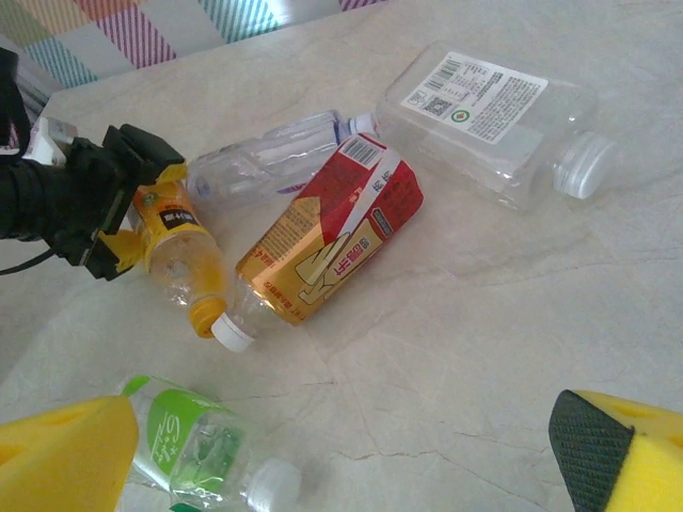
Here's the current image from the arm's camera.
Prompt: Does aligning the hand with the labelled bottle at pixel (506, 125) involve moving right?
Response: yep

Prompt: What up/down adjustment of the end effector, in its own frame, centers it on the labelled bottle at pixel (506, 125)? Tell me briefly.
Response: Go 2.9 centimeters up.

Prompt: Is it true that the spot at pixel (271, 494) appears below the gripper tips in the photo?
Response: Yep.

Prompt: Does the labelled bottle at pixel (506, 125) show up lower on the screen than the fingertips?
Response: Nope.

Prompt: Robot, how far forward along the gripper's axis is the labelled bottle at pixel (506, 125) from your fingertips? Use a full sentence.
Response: The fingertips would draw even with the labelled bottle at pixel (506, 125) after a forward move of 21.9 centimeters.

